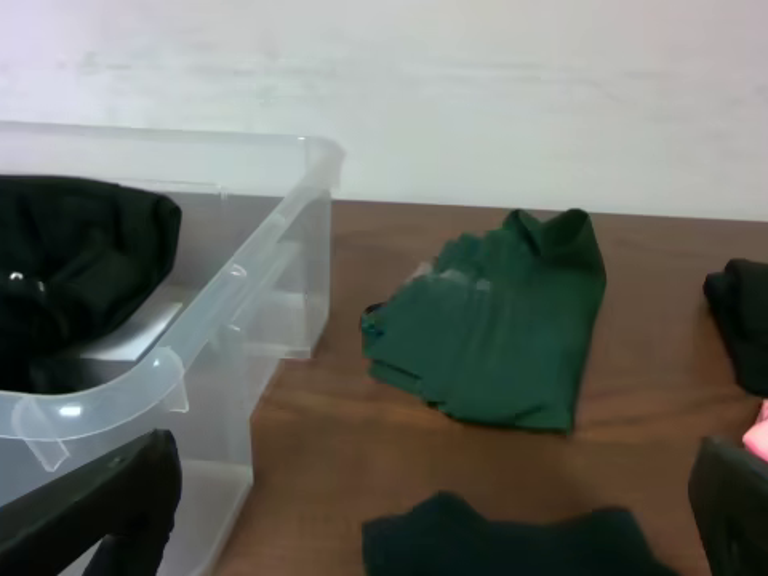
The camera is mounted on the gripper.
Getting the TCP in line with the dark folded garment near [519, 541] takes 4.1 cm to the right and 14.7 cm down.
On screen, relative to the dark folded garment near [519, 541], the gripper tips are higher.
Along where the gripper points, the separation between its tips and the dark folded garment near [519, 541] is 10.6 cm.
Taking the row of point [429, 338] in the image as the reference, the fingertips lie below it.
